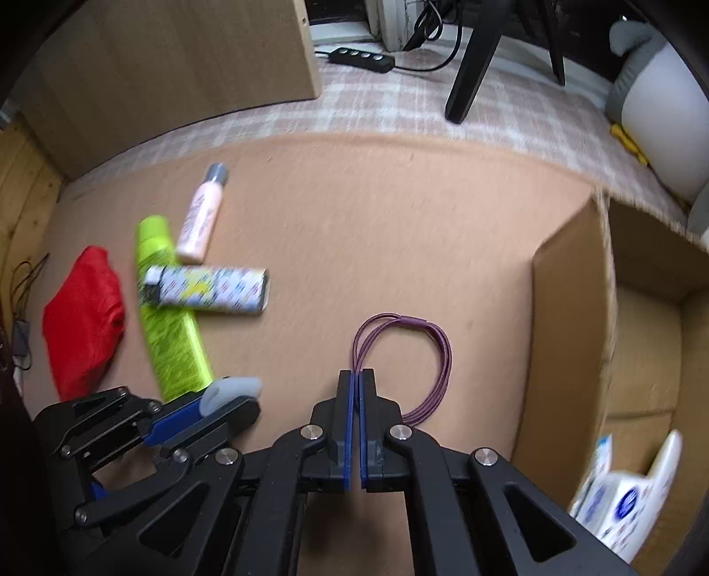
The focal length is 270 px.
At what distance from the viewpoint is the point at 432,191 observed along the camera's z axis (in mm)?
152

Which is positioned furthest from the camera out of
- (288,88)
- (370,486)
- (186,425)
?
(288,88)

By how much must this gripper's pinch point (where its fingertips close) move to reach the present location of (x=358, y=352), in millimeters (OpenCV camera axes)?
(0, -13, 10)

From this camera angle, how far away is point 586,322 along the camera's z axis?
6.9 cm

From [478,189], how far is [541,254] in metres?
0.059

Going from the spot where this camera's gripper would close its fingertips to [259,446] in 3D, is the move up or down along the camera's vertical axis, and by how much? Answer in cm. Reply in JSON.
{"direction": "down", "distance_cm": 4.3}

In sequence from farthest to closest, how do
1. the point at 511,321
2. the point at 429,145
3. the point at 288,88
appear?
the point at 288,88 → the point at 429,145 → the point at 511,321

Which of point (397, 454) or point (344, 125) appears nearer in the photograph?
point (397, 454)

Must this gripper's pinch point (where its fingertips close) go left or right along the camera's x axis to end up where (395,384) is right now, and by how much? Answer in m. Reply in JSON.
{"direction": "right", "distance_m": 0.018}

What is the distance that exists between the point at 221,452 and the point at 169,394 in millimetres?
101

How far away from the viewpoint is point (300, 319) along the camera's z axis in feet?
0.482

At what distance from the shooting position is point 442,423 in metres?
0.125

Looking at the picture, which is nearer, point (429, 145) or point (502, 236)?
point (502, 236)

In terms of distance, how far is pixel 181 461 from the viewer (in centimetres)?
6.2

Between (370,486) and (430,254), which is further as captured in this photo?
(430,254)

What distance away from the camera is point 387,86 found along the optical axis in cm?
18.6

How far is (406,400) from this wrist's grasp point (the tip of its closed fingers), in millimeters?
26

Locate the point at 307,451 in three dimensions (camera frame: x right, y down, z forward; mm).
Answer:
(-14, 42, 71)

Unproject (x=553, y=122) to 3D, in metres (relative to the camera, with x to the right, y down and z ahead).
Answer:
(0.181, -0.170, 0.158)

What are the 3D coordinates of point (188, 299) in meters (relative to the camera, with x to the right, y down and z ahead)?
(-0.098, -0.004, 0.140)

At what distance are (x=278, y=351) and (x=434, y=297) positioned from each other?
0.291ft

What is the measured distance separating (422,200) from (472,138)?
7.5 centimetres

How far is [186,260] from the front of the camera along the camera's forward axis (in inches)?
6.00

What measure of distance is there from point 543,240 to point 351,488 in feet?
0.594

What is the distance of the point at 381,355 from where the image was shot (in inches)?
5.39

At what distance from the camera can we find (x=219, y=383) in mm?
114

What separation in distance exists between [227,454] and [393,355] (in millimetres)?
93
